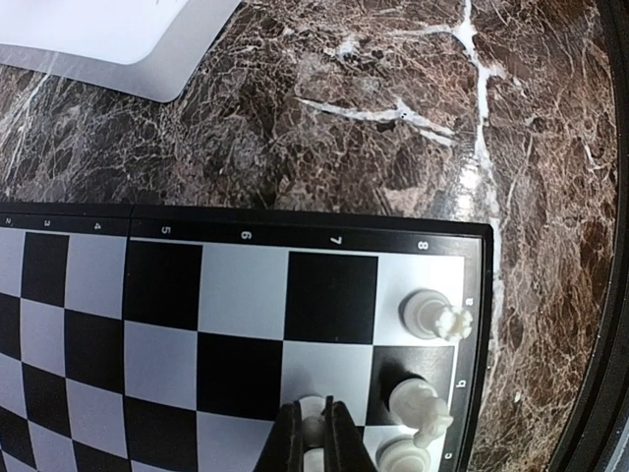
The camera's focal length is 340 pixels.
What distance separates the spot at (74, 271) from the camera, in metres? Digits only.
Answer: 0.119
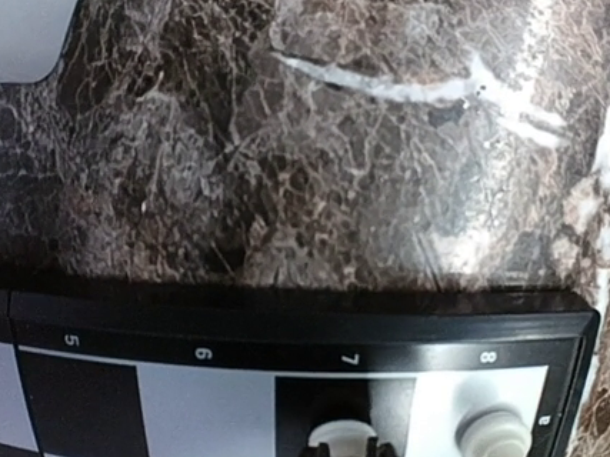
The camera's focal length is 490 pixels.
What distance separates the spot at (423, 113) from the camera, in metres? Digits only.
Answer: 0.107
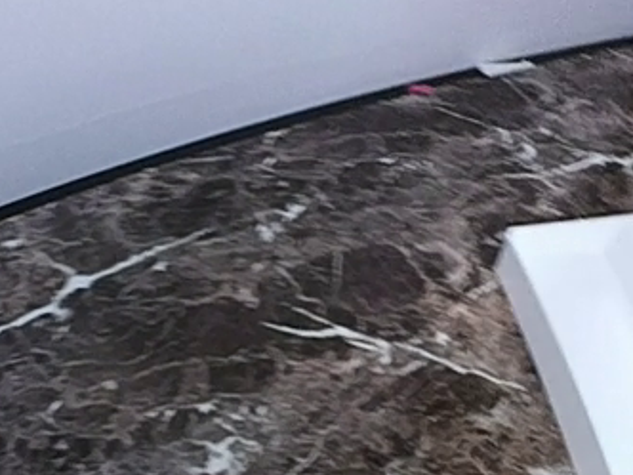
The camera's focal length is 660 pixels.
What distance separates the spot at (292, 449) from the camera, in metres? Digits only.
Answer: 0.358
